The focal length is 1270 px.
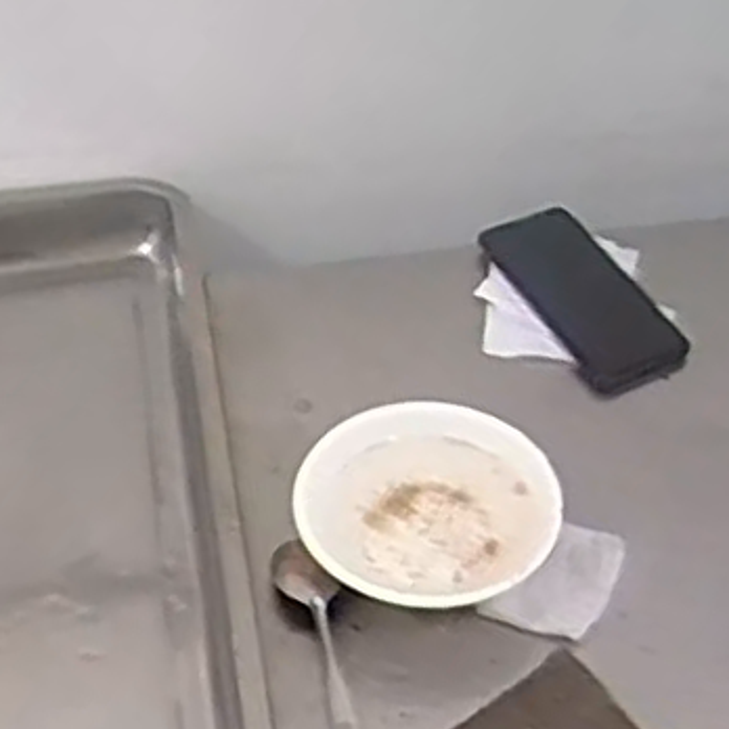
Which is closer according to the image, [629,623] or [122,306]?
[629,623]

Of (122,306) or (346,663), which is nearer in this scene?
(346,663)

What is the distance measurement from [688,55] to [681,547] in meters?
0.389

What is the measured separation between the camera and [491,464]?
29.40 inches

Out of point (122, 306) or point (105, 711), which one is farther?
point (122, 306)

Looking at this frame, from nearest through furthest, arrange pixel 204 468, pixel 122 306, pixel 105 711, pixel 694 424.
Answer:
pixel 105 711 < pixel 204 468 < pixel 694 424 < pixel 122 306

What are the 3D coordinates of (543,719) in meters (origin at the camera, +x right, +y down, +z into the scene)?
(0.093, 0.186, 0.655)

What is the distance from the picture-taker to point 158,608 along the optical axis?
0.715 metres

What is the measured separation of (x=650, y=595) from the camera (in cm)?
71.6

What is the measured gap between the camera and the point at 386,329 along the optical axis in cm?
86.3

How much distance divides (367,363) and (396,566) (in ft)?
0.566

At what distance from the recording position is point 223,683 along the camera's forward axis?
65.5 cm

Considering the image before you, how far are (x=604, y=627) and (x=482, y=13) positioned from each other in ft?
1.537

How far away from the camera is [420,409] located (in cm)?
75.9

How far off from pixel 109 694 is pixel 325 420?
0.223 metres

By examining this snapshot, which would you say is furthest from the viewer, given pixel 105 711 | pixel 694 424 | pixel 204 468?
pixel 694 424

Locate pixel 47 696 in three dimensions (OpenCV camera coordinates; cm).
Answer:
(-16.7, 17.5, 67.9)

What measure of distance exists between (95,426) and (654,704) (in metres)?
0.389

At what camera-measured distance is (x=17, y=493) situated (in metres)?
0.802

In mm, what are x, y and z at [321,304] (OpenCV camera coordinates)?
(-29, -40, 872)

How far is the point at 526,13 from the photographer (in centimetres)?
91.5

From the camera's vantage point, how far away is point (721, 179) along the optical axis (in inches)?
39.65

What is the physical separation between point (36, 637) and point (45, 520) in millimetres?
98
